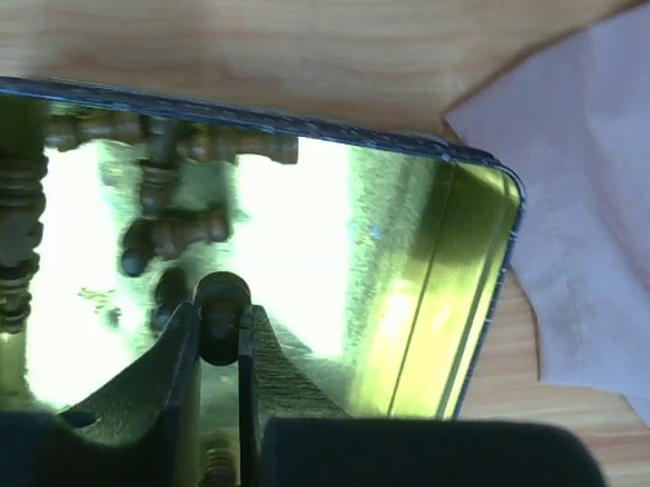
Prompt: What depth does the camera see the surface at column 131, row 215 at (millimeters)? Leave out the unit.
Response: 202

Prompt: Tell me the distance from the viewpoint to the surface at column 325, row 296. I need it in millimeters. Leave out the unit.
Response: 230

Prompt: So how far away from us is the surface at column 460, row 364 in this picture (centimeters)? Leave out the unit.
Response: 19.9

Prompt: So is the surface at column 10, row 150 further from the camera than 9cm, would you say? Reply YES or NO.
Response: YES

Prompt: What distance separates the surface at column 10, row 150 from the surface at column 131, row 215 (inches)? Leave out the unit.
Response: 1.9

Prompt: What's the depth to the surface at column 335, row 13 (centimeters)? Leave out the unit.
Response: 19.8

